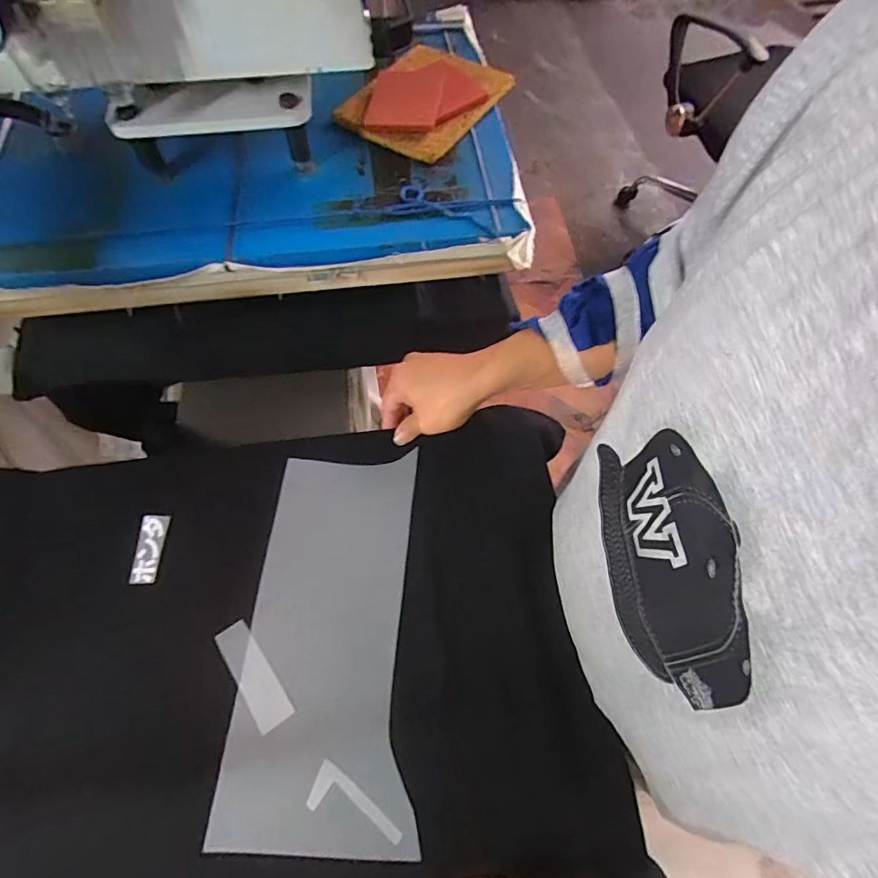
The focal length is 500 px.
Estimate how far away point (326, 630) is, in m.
0.438
